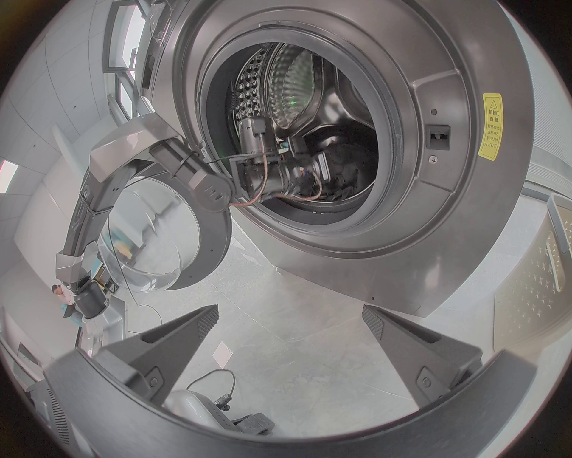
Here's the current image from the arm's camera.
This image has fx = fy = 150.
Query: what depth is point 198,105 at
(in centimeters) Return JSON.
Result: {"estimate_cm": 19.7}
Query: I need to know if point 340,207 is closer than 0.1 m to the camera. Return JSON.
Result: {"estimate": false}
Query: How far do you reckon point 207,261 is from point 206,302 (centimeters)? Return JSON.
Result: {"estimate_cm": 44.2}
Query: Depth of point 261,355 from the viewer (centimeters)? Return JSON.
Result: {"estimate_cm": 42.9}
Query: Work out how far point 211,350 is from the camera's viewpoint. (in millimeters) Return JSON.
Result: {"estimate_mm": 495}
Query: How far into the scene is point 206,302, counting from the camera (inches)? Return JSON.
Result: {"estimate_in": 27.4}
